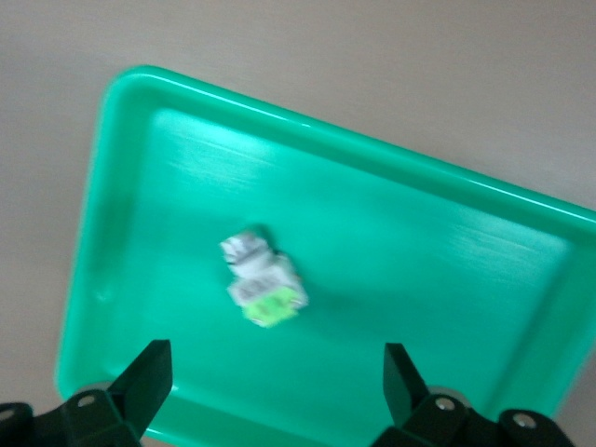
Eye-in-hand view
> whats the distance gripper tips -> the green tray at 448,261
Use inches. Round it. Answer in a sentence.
From the fingertips, the distance to the green tray at 448,261 comes to 6in.
